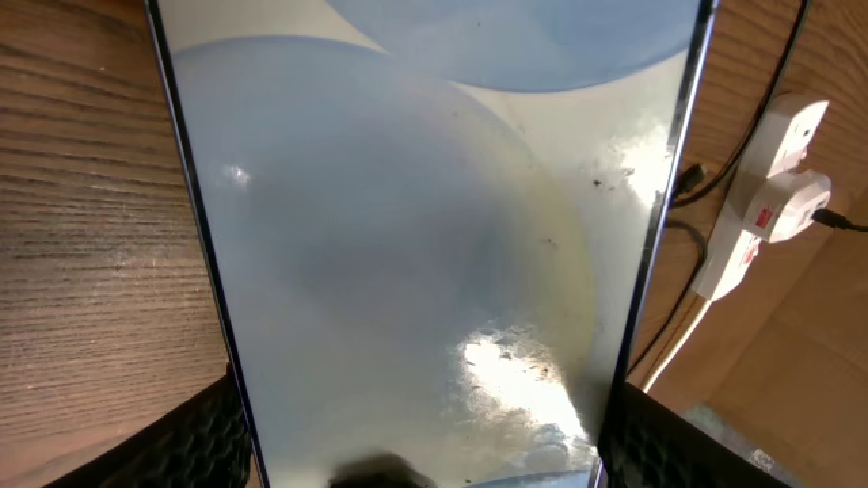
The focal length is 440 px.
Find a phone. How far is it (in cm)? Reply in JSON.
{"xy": [431, 141], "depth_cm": 6.7}
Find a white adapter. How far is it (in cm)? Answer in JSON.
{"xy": [776, 195], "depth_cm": 35.0}
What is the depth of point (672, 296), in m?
0.445
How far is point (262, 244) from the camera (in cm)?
7.2
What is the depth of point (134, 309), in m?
0.162
